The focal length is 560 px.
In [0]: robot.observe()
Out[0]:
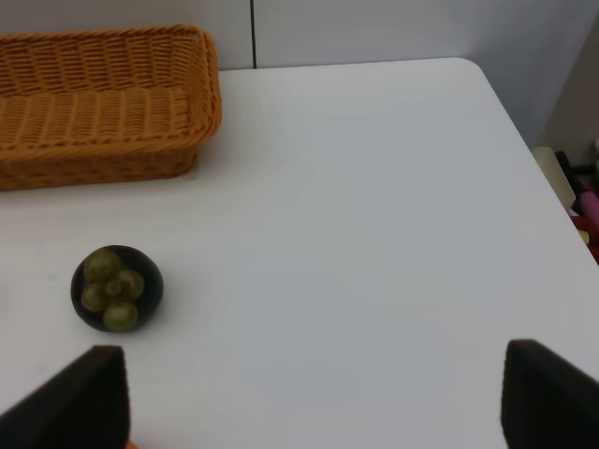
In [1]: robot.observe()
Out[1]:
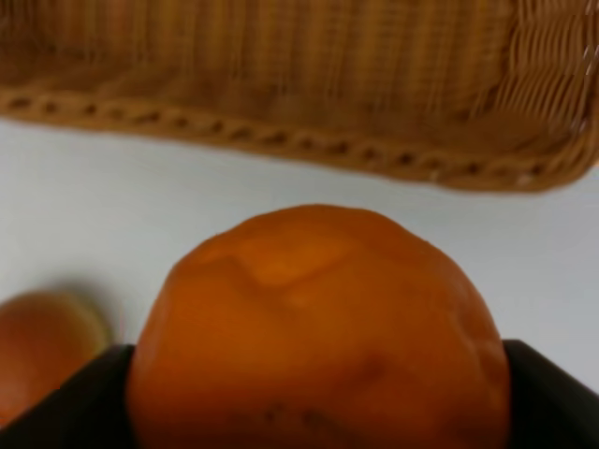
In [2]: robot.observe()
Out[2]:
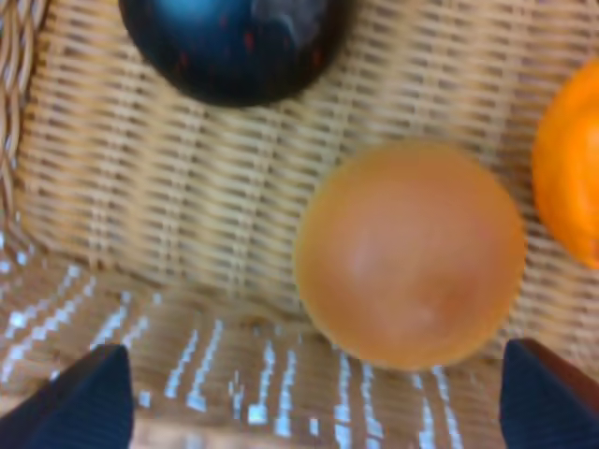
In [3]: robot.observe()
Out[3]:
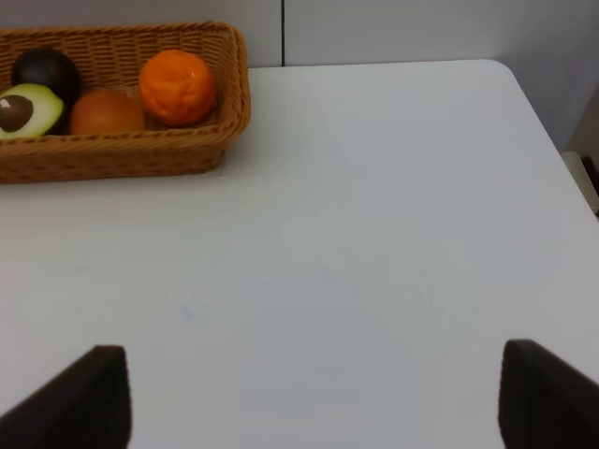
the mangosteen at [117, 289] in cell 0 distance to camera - 39.5 centimeters.
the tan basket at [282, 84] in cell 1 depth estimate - 25.3 centimeters.
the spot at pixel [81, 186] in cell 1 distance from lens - 29.3 centimeters.
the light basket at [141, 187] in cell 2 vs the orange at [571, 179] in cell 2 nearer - The orange.
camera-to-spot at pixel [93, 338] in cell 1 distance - 28.1 centimeters.
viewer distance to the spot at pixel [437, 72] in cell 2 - 18.7 centimeters.
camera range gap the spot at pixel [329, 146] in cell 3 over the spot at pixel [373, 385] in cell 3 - 18.0 centimeters.
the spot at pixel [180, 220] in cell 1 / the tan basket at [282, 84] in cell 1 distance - 9.0 centimeters.
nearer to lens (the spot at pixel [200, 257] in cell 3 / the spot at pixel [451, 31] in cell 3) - The spot at pixel [200, 257] in cell 3.
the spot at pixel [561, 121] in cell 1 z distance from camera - 23.4 centimeters.
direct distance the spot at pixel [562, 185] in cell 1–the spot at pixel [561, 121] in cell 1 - 2.9 centimeters.
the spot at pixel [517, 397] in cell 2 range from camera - 11.0 centimeters.
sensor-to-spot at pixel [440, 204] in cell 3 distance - 52.3 centimeters.
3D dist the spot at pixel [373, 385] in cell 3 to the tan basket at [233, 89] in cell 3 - 30.6 centimeters.
